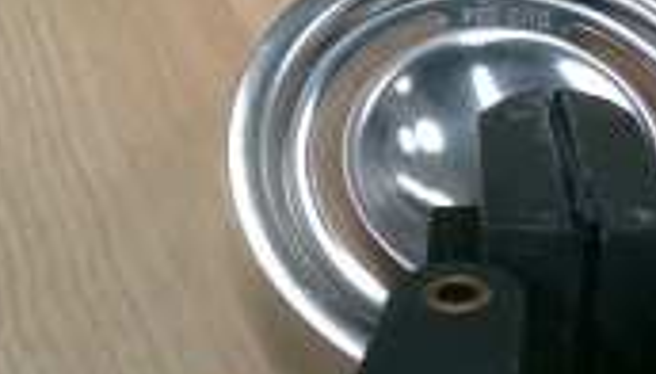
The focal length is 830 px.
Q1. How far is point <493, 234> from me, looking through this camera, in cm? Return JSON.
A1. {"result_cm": 7.5}

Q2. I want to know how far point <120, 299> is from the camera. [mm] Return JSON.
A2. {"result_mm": 127}

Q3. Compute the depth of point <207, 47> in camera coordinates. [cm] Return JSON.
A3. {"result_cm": 14.7}

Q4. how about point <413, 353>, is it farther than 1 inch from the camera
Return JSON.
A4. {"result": true}

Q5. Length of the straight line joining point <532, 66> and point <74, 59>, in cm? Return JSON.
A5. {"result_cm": 8.4}

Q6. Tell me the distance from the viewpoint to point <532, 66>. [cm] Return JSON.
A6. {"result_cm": 10.6}

